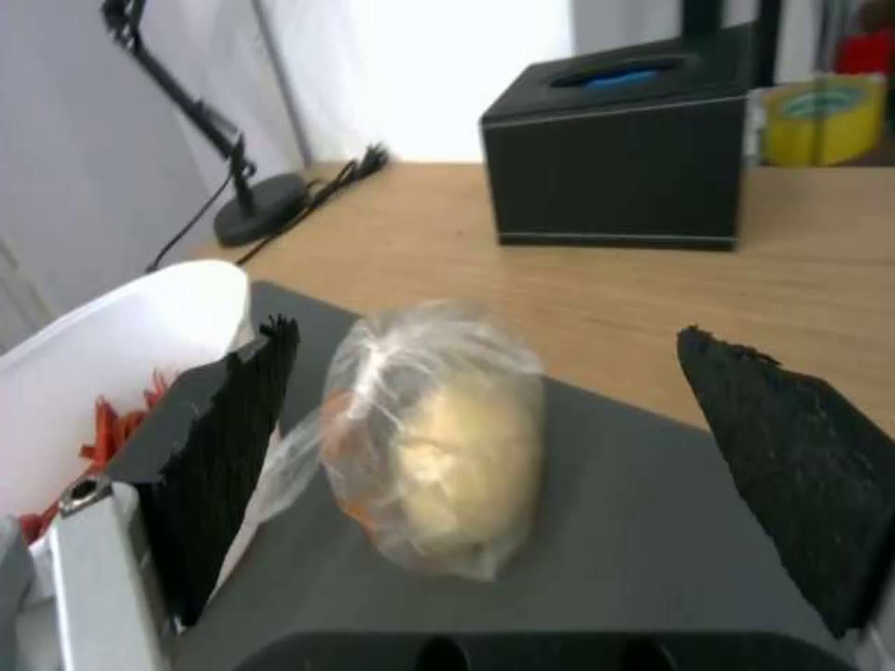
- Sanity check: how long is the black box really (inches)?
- 8 inches
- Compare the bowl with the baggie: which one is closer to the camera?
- The baggie
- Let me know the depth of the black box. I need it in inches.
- 14 inches
